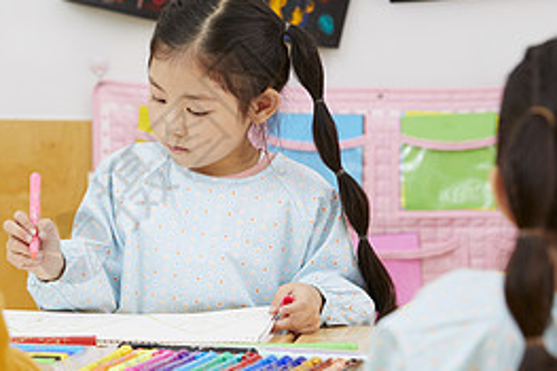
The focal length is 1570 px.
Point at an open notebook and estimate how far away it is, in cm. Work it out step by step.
Location: (147, 327)
Edge pixels: (7, 325), (270, 327)
Size in the image = sqrt((270 - 7)^2 + (327 - 325)^2) = 263 px
Real size ≈ 37.3 cm
Depth = focal length * real size / size in the image = 1570 * 37.3 / 263 = 222.7 cm
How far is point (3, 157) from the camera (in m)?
3.433
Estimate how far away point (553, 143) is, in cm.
162.7
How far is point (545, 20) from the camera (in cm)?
328.2
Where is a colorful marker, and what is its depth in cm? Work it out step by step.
Location: (34, 213)
Edge pixels: (34, 172), (34, 257)
Size in the image = 257 - 172 = 85 px
Real size ≈ 12.6 cm
Depth = focal length * real size / size in the image = 1570 * 12.6 / 85 = 232.7 cm
